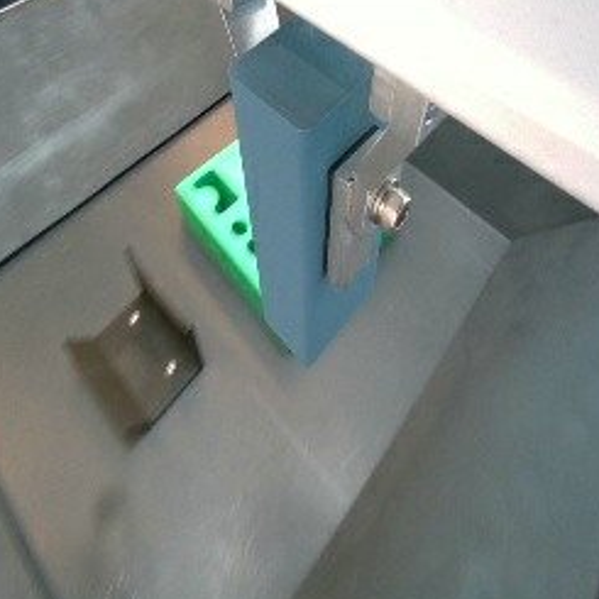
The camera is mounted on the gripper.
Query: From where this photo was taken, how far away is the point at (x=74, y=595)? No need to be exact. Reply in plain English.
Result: The point at (x=74, y=595) appears at a camera distance of 0.36 meters.
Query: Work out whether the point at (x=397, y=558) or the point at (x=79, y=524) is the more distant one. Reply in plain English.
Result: Out of the point at (x=397, y=558) and the point at (x=79, y=524), the one further from the camera is the point at (x=79, y=524).
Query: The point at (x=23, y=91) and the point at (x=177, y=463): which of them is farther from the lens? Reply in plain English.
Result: Seen from the camera, of the point at (x=23, y=91) and the point at (x=177, y=463) the further one is the point at (x=23, y=91).
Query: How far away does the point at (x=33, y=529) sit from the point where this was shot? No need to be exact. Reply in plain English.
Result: The camera depth at the point at (x=33, y=529) is 0.38 meters.
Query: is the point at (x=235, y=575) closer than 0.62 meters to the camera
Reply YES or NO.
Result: YES
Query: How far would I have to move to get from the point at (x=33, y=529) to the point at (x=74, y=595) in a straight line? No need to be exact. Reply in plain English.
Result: The straight-line distance between the point at (x=33, y=529) and the point at (x=74, y=595) is 0.07 meters.
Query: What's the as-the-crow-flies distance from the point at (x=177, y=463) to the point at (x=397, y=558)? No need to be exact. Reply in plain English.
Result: Measured point to point, the point at (x=177, y=463) and the point at (x=397, y=558) are 0.24 meters apart.
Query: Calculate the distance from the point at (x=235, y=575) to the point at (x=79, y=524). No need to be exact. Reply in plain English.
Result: The Euclidean distance from the point at (x=235, y=575) to the point at (x=79, y=524) measures 0.17 meters.
